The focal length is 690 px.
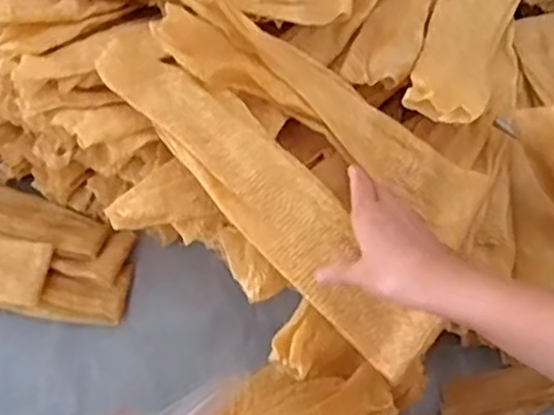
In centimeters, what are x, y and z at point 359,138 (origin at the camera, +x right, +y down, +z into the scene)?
(7.8, -6.5, 64.6)

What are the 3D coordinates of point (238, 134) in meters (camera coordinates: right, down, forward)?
(-0.035, -0.066, 0.627)

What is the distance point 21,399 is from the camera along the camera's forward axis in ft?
2.580

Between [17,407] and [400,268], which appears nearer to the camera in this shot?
[400,268]

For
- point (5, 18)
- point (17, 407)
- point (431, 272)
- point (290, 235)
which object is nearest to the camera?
point (431, 272)

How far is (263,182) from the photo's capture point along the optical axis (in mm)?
619

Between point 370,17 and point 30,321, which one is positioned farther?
point 30,321

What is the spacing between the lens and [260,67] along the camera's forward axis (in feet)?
2.119

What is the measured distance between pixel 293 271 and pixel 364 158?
12.9 cm

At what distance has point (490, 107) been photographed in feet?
2.279

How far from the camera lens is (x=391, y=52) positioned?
0.687 meters

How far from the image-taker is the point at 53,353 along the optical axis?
2.633 ft

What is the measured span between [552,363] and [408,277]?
4.53 inches

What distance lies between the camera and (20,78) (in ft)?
2.127

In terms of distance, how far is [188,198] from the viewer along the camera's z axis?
2.114 feet

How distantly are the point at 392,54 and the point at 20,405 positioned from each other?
56.7cm

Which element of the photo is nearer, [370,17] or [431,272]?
[431,272]

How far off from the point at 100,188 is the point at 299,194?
29.2 centimetres

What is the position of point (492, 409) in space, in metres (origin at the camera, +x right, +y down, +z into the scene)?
(0.235, 0.220, 0.747)

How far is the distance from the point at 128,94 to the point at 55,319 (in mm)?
314

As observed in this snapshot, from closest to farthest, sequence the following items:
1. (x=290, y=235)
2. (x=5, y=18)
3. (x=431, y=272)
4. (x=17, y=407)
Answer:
(x=431, y=272) < (x=290, y=235) < (x=5, y=18) < (x=17, y=407)

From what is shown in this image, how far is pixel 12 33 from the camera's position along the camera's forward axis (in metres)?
0.699

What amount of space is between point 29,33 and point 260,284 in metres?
0.359
